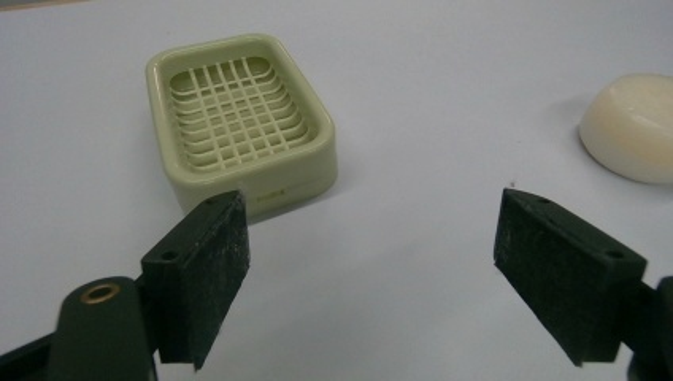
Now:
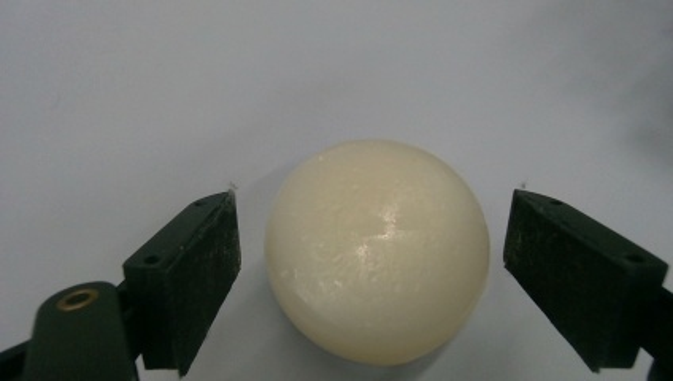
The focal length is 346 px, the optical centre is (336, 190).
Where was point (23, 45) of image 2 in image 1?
[389, 24]
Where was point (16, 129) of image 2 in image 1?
[402, 59]
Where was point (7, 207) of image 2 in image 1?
[412, 90]
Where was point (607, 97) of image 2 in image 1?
out of view
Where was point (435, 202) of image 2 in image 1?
out of view
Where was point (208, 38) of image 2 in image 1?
[496, 36]
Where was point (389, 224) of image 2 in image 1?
out of view
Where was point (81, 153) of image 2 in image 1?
[442, 74]
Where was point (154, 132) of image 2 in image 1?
[480, 72]
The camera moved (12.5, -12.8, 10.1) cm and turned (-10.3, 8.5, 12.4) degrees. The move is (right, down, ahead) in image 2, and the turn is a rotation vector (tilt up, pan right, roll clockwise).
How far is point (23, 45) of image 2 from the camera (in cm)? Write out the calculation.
In image 1: (389, 24)
Lens distortion: small
Without the rotation = (389, 24) rotated by (10.3, -8.5, -12.4) degrees = (293, -62)
Parallax in x = 293 − 23 = 270 px
Pixels from centre = 293 − 336 = -43 px
Depth = (focal length × move right − pixels from centre × move ahead) / parallax = (346 × 12.5 − (-43) × 10.1) / 270 = (4325 − (-434.3)) / 270 = 4759.3 / 270 = 17.6 cm
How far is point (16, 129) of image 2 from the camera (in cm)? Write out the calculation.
In image 1: (402, 59)
Lens distortion: small
Without the rotation = (402, 59) rotated by (10.3, -8.5, -12.4) degrees = (315, -23)
Parallax in x = 315 − 16 = 299 px
Pixels from centre = 315 − 336 = -21 px
Depth = (focal length × move right − pixels from centre × move ahead) / parallax = (346 × 12.5 − (-21) × 10.1) / 299 = (4325 − (-212.1)) / 299 = 4537.1 / 299 = 15.2 cm
